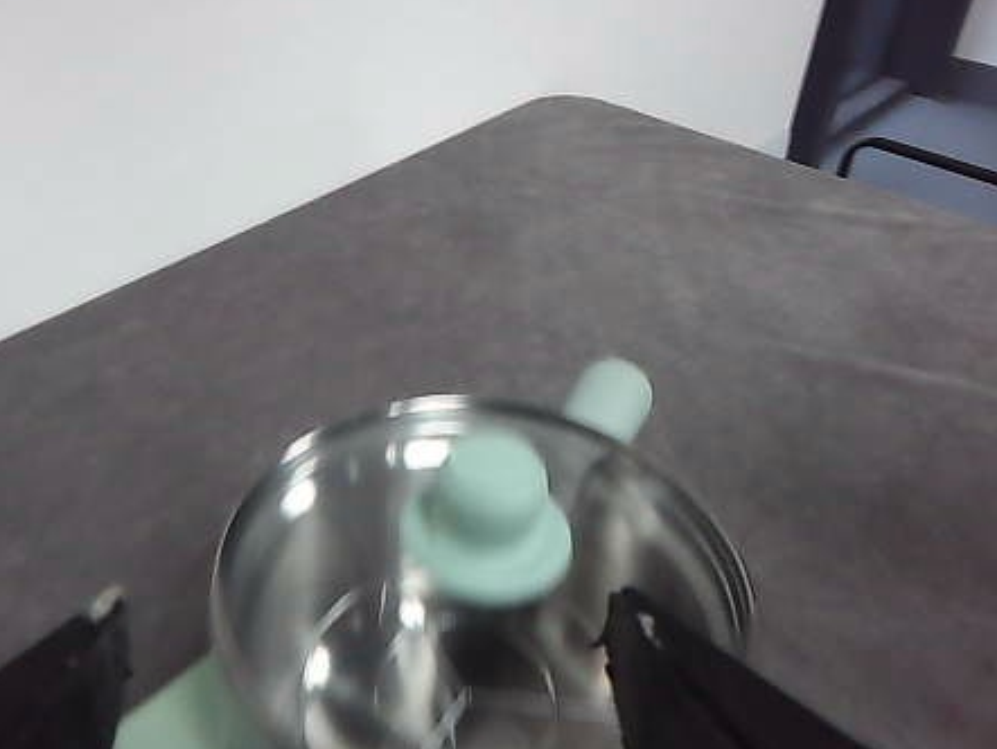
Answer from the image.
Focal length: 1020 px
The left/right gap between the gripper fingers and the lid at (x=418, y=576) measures 14mm right.
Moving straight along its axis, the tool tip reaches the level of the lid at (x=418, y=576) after 155mm.
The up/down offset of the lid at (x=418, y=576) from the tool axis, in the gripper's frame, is 88mm down.
